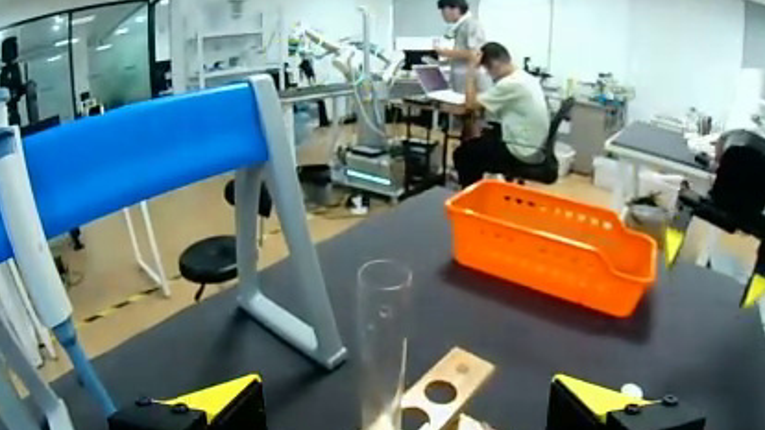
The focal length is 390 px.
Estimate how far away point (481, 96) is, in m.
2.211
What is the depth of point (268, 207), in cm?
140.0
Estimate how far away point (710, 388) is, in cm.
31.4
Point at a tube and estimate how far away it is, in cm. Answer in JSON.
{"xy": [385, 340], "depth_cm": 14.7}
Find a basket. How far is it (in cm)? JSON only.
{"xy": [542, 250], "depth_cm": 46.0}
